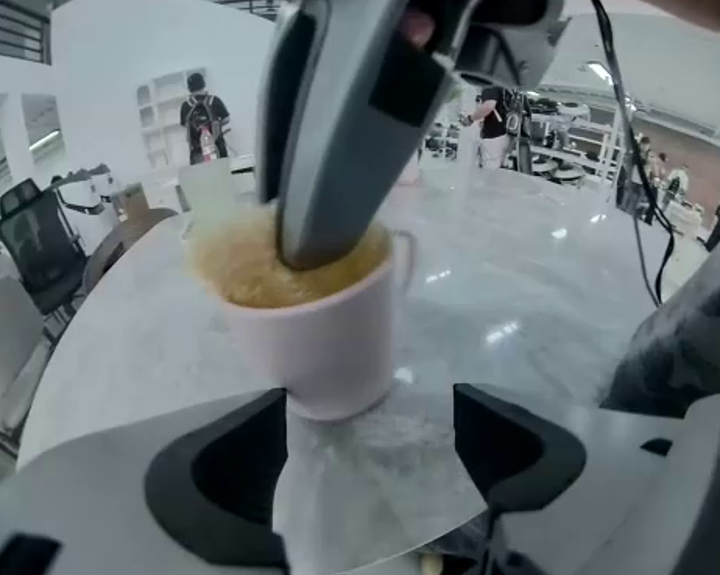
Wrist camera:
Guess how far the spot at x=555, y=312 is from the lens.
It's roughly 7.0 inches from the lens.
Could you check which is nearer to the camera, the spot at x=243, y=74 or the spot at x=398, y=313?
That would be the spot at x=398, y=313.
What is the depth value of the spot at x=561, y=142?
Somewhere near 85.5 inches.
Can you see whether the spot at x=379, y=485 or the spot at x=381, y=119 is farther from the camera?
The spot at x=379, y=485, it's more distant.
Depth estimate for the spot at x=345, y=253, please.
Looks like 4.0 inches.
